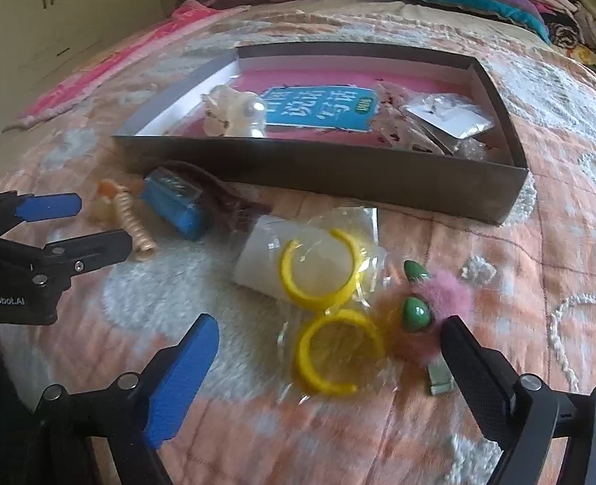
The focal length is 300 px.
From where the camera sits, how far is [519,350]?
0.349 ft

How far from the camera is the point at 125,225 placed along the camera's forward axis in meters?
0.178

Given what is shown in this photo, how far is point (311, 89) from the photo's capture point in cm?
27.8

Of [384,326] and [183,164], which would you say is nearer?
[384,326]

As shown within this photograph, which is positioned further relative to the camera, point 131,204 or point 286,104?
point 286,104

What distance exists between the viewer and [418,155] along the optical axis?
0.446ft

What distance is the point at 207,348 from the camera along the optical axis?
106mm

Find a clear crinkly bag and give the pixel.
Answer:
[327,304]

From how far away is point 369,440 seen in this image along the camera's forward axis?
101 mm

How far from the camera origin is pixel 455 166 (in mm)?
132

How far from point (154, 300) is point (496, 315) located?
18.1cm

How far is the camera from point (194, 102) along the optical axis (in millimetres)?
296

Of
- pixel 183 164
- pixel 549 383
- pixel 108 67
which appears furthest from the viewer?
pixel 108 67

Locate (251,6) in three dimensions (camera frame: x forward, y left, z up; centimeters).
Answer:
(103.8, 24.1, 104.9)

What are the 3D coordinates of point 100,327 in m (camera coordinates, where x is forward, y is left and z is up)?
(0.148, 0.120, -0.051)

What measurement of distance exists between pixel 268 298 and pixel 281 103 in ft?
0.628

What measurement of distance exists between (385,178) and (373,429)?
0.407 ft

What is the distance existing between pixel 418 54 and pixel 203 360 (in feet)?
1.137
